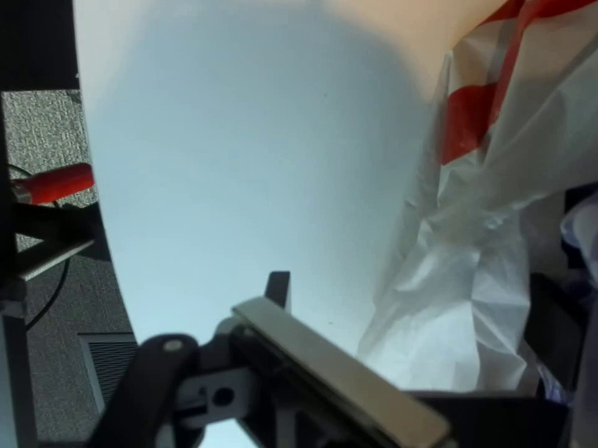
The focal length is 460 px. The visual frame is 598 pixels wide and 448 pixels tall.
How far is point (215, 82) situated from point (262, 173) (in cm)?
4.1

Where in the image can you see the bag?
(436, 311)

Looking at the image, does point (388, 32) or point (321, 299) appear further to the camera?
point (321, 299)

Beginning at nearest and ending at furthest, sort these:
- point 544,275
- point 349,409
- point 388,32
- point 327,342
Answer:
point 349,409 → point 327,342 → point 544,275 → point 388,32

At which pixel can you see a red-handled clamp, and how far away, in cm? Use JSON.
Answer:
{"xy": [57, 183], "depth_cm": 34.4}

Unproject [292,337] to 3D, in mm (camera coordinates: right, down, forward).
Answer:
(-1, 26, 103)

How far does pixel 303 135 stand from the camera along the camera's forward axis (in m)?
0.19

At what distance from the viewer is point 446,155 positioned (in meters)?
0.17

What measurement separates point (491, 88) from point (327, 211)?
8.1 centimetres

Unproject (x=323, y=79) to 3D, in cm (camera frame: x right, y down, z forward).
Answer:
(1.0, -5.7, 18.1)

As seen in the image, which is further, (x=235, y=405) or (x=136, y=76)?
(x=136, y=76)

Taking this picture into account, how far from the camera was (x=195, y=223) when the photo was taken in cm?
20.8

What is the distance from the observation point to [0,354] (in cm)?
24.7

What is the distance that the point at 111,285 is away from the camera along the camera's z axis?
1137 millimetres

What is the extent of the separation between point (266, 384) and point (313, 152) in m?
0.12

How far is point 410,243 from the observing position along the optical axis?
0.636ft

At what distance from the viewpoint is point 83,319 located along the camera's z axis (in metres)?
1.18

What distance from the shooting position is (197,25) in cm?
18.1

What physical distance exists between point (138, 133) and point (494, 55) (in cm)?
14.4
